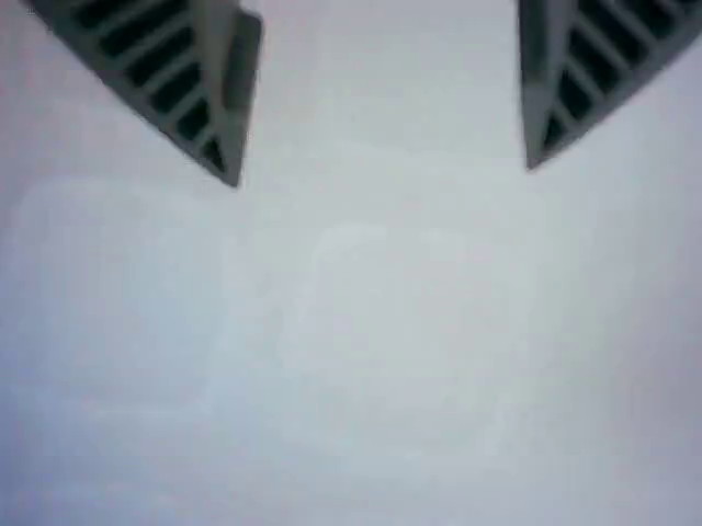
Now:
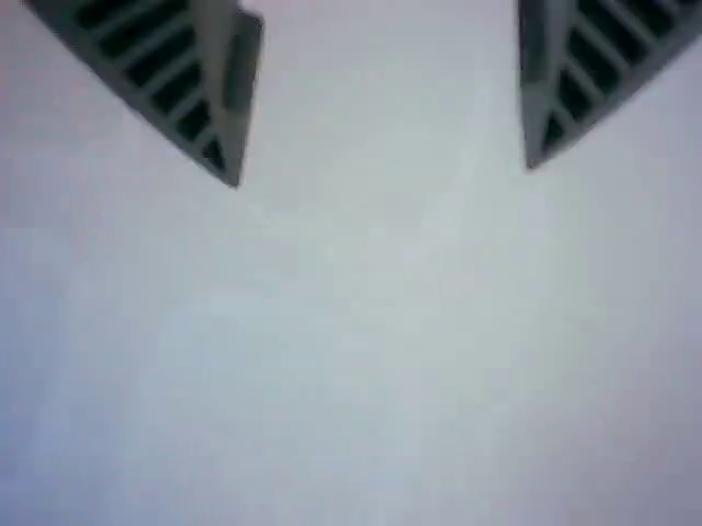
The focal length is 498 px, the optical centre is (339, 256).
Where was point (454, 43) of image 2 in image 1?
[373, 113]
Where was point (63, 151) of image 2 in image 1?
[34, 212]
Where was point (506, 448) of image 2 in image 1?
[451, 477]
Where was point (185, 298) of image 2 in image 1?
[142, 342]
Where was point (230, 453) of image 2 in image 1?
[184, 498]
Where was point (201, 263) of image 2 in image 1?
[157, 308]
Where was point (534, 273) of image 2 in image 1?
[459, 304]
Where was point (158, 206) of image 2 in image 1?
[118, 258]
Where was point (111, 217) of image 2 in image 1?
[75, 269]
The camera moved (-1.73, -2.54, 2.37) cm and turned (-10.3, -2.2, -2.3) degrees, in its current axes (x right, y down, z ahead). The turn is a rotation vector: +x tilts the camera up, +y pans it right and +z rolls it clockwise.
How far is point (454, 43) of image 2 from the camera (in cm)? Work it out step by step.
Same point in image 1: (373, 113)
Lens distortion: small
With the camera's turn undone = (373, 113) rotated by (10.3, 2.2, 2.3) degrees = (404, 11)
Parallax in x = 404 - 454 = -50 px
Pixels from centre = 404 - 339 = 65 px
Depth = (focal length * move right - pixels from centre * move ahead) / parallax = (498 * (-1.73) - 65 * 2.37) / (-50) = (-861.54 - 154.05) / (-50) = -1015.59 / (-50) = 20.3 cm
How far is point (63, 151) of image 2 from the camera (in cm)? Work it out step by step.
Same point in image 1: (34, 212)
Lens distortion: small
With the camera's turn undone = (34, 212) rotated by (10.3, 2.2, 2.3) degrees = (54, 109)
Parallax in y = 109 - 151 = -42 px
Pixels from centre = 109 - 256 = -147 px
Depth = (focal length * move down - pixels from centre * move ahead) / parallax = (498 * (-2.54) - (-147) * 2.37) / (-42) = (-1264.92 - (-348.39)) / (-42) = -916.53 / (-42) = 21.8 cm
